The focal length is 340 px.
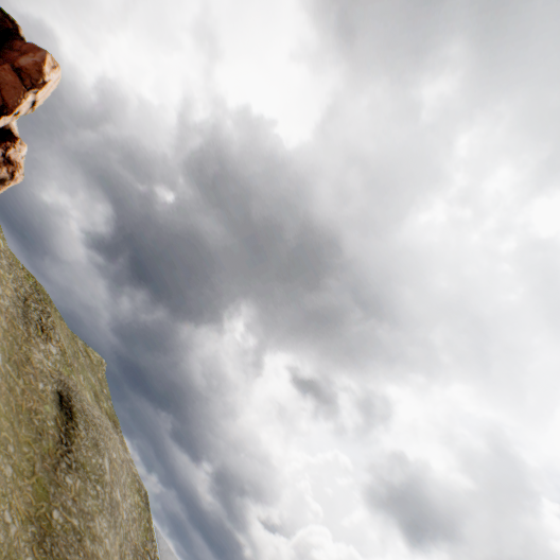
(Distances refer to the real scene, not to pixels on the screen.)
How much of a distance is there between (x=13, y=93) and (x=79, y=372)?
36.3 m

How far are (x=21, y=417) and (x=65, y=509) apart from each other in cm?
769

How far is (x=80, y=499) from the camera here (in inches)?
1013

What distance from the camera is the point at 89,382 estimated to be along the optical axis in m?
51.9

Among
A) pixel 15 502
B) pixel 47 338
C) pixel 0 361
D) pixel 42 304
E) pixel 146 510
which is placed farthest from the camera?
pixel 146 510

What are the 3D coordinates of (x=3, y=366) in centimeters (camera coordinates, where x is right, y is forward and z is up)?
(-2137, 2566, -679)

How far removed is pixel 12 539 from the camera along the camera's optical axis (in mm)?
17715

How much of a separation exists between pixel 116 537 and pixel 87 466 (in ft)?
25.0

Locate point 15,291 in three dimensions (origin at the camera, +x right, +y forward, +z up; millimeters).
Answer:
(-27965, 35589, -1396)

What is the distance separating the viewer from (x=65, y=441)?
28715mm

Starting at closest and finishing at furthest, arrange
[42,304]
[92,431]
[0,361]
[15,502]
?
1. [15,502]
2. [0,361]
3. [92,431]
4. [42,304]

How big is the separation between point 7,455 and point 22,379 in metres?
9.16

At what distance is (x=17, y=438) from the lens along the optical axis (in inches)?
919

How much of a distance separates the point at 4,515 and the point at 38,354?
18767 mm

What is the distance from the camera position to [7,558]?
1658 centimetres

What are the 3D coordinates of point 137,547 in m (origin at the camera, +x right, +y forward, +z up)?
(-16.61, 36.93, -30.93)

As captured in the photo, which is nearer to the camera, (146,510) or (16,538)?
(16,538)

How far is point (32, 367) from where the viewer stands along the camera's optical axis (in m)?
31.0

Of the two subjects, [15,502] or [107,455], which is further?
[107,455]

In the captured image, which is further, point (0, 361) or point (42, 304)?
point (42, 304)

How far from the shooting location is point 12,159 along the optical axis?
21.4m

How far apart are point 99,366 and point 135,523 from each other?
33282 mm

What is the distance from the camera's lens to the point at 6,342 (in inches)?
1108
